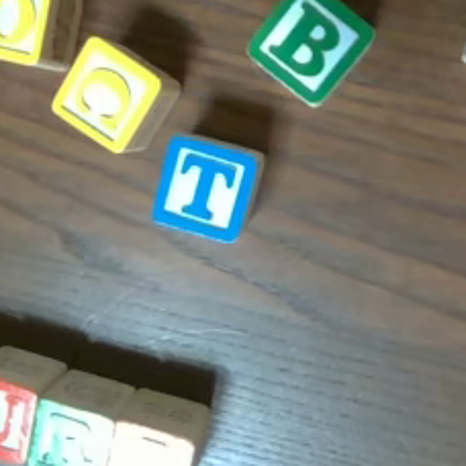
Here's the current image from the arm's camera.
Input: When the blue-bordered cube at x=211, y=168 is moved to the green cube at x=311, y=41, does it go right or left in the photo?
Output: right
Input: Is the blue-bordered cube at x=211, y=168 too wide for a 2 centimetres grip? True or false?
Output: true
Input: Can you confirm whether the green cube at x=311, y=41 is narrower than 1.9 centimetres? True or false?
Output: false
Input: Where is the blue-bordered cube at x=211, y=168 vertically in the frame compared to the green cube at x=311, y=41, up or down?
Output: down
